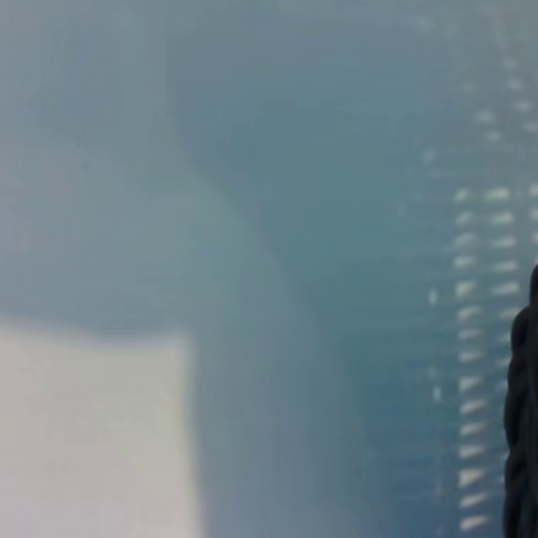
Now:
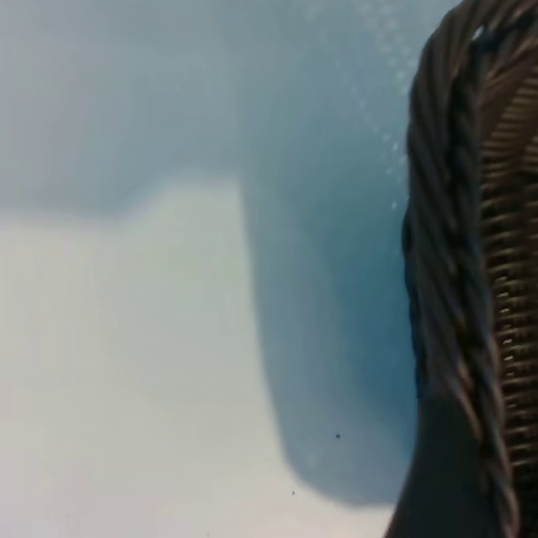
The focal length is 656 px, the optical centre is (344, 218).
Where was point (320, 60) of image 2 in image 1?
[384, 88]
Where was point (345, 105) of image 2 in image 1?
[419, 162]
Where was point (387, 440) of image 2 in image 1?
out of view
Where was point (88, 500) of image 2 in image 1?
out of view
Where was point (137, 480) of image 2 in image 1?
out of view
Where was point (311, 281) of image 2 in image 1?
[355, 442]
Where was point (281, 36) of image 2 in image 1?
[325, 47]
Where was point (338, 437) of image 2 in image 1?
out of view
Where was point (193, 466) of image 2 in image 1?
out of view
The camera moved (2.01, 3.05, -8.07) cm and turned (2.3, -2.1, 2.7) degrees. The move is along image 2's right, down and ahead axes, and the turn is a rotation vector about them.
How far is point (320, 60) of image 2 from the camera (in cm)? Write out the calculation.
Same point in image 1: (384, 88)
Lens distortion: small
With the camera's turn undone = (384, 88) rotated by (-2.3, 2.1, -2.7) degrees = (402, 113)
Disparity in x = 402 - 320 = 82 px
Pixels from centre = 402 - 344 = 58 px
Depth = (focal length * move right - pixels from centre * move ahead) / disparity = (656 * 2.01 - 58 * (-8.07)) / 82 = (1318.56 - (-468.06)) / 82 = 1786.62 / 82 = 21.8 cm
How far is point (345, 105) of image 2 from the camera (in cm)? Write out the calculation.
Same point in image 1: (419, 162)
Lens distortion: small
With the camera's turn undone = (419, 162) rotated by (-2.3, 2.1, -2.7) degrees = (441, 184)
Disparity in x = 441 - 345 = 96 px
Pixels from centre = 441 - 344 = 97 px
Depth = (focal length * move right - pixels from centre * move ahead) / disparity = (656 * 2.01 - 97 * (-8.07)) / 96 = (1318.56 - (-782.79)) / 96 = 2101.35 / 96 = 21.9 cm
